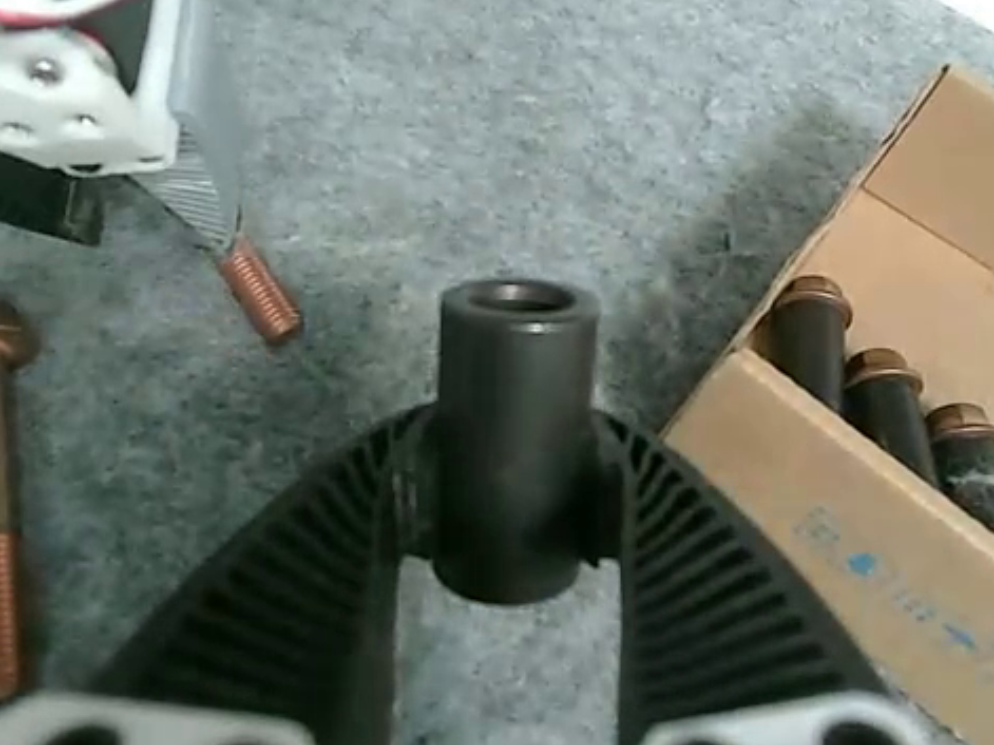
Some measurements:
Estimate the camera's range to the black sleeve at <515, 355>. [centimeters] 11.0
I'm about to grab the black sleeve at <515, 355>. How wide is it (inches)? 0.8
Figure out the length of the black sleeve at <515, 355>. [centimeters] 4.0
